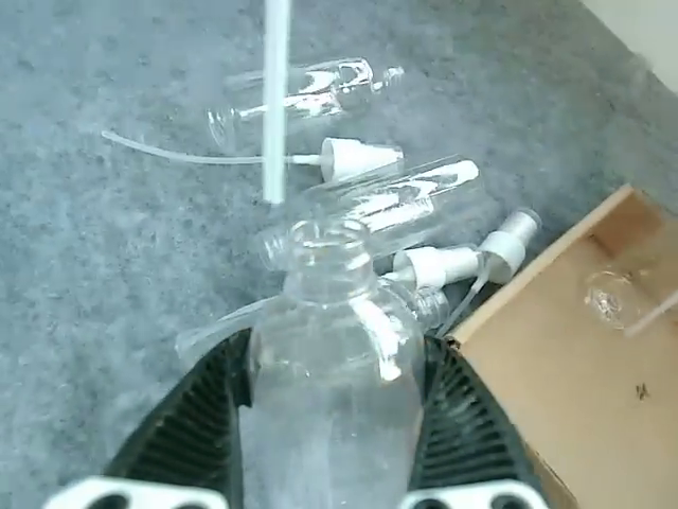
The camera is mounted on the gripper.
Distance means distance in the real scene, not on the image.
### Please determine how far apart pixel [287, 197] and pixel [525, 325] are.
Around 13.8 centimetres.

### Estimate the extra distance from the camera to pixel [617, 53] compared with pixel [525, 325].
Around 14.7 centimetres.

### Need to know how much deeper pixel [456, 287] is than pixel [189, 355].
Around 4.9 centimetres.

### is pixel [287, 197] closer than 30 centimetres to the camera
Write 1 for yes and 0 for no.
1

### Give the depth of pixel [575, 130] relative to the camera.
Around 33.0 centimetres.

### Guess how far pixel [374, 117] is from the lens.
Around 28.8 centimetres.

